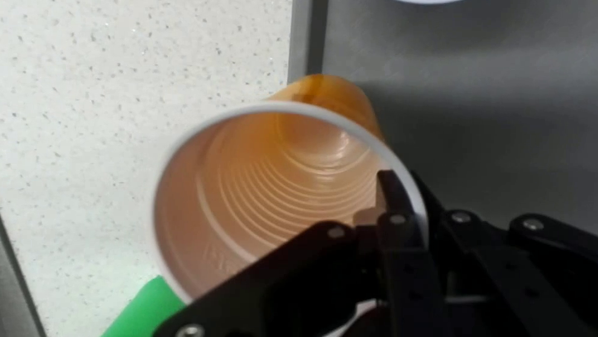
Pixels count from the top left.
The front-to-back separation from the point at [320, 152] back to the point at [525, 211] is 5.9 cm.
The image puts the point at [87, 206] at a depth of 33.9 cm.
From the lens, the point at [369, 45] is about 27.0 cm away.
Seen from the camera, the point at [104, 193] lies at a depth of 33.2 cm.
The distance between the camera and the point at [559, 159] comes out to 28.9 cm.
